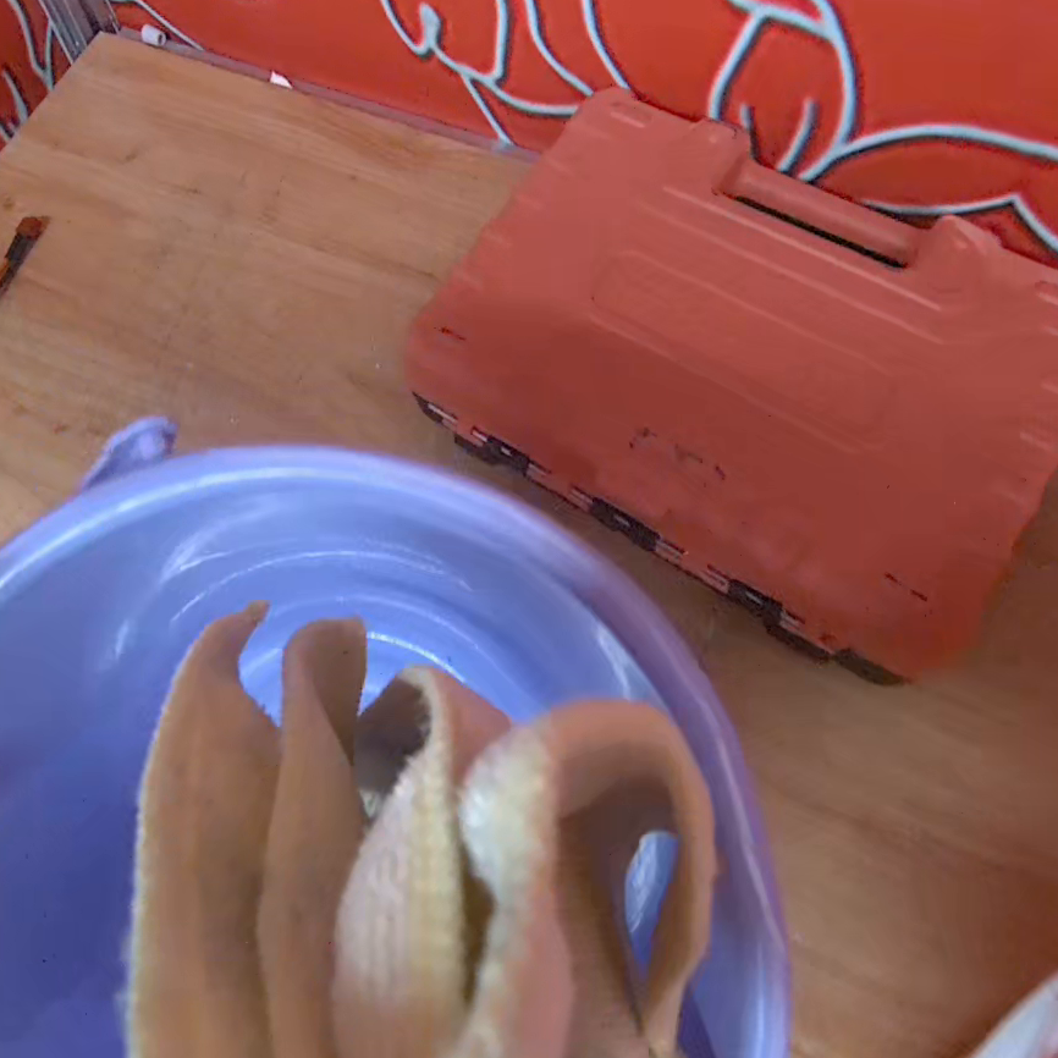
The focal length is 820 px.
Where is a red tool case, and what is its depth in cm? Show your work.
Location: (772, 376)
Edges: (491, 223), (1036, 509)
Size in pixels = √((1036 − 491)² + (509 − 223)²) = 615 px
True size ≈ 26.5 cm
Distance from the camera = focal length × true size / size in pixels = 820 × 26.5 / 615 = 35.3 cm
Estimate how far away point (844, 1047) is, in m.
0.314
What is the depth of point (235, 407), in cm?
46.6
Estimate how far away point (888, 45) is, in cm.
38.0
